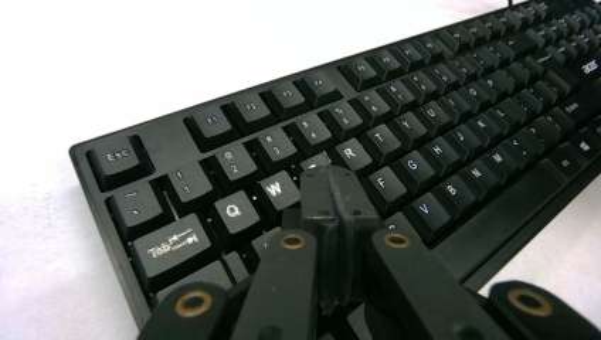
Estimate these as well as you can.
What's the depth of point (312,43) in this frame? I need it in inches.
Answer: roughly 8.1 in
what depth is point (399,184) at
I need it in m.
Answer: roughly 0.133 m
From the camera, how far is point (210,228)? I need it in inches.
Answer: roughly 4.4 in
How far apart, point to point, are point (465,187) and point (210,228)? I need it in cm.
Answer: roughly 11.3 cm
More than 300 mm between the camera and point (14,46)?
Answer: no
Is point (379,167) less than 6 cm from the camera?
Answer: no
